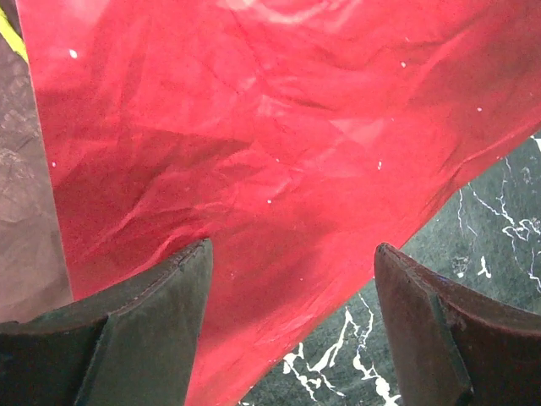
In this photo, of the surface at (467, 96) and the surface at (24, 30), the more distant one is the surface at (467, 96).
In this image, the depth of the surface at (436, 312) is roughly 3.2 inches.
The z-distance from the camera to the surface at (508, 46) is 7.8 inches.
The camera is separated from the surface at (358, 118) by 7.4 inches.
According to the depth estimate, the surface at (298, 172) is 7.4 inches from the camera.
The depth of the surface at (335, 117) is 7.3 inches.
